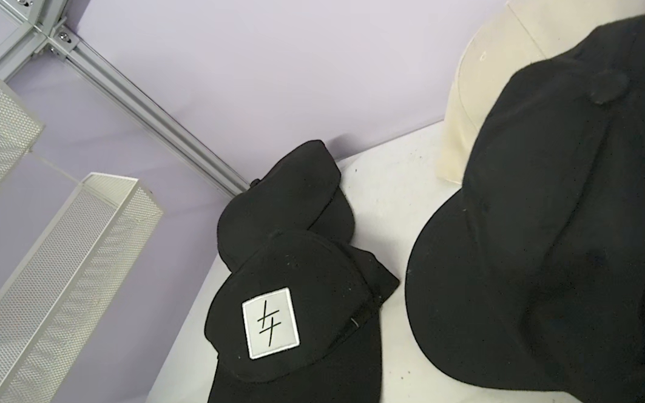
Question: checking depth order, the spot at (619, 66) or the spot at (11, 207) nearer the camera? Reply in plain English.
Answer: Should be the spot at (619, 66).

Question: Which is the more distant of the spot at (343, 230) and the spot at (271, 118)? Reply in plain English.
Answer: The spot at (271, 118) is the more distant one.

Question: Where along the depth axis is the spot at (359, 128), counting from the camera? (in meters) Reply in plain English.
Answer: That's 0.595 m.

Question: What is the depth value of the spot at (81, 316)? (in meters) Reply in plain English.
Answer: Looks like 0.500 m.

